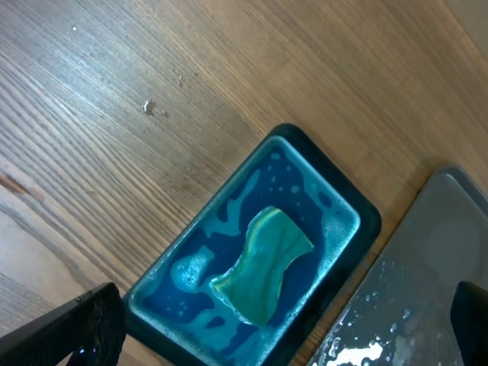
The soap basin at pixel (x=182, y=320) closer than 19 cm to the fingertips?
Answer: no
